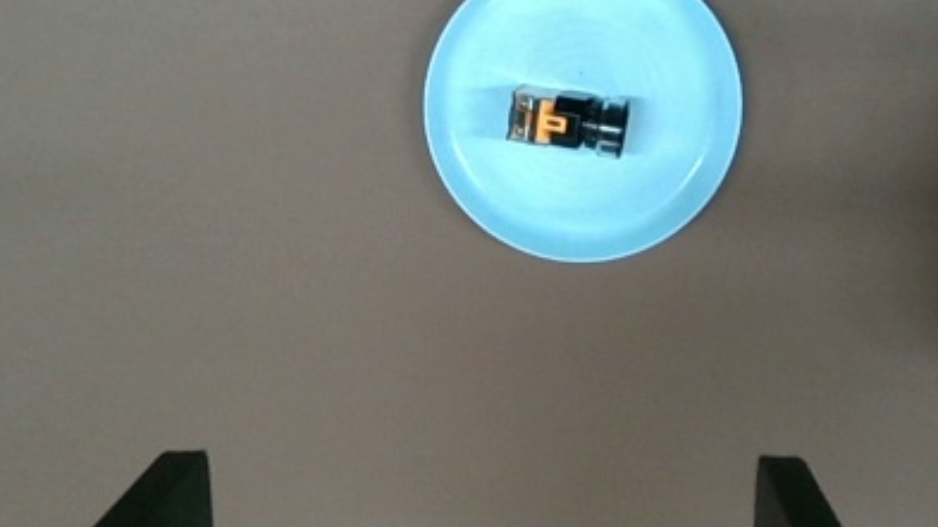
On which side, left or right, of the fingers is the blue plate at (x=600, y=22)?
right
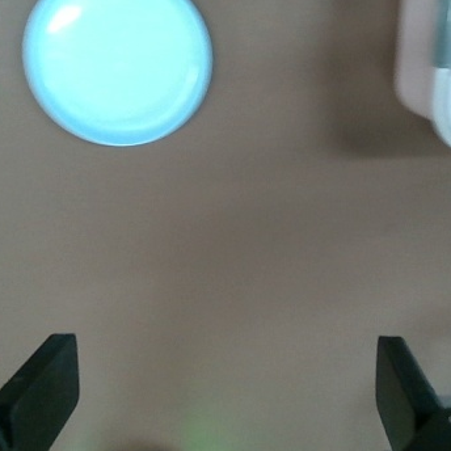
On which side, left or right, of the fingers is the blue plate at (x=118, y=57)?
left
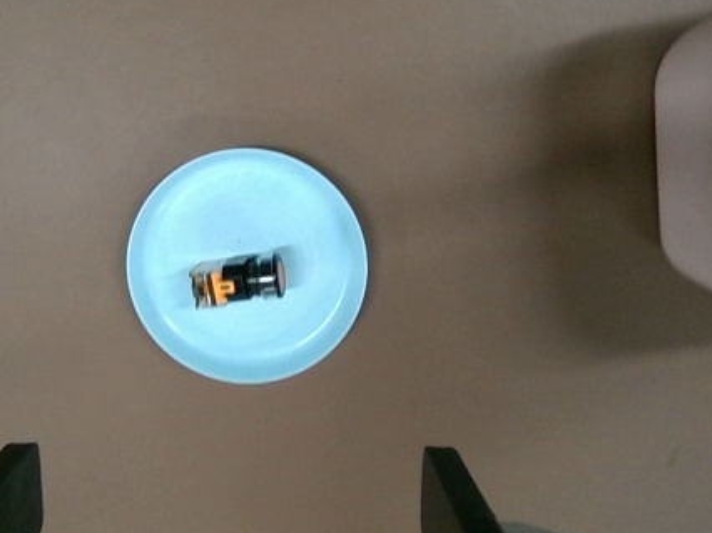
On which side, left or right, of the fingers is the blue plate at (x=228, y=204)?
left
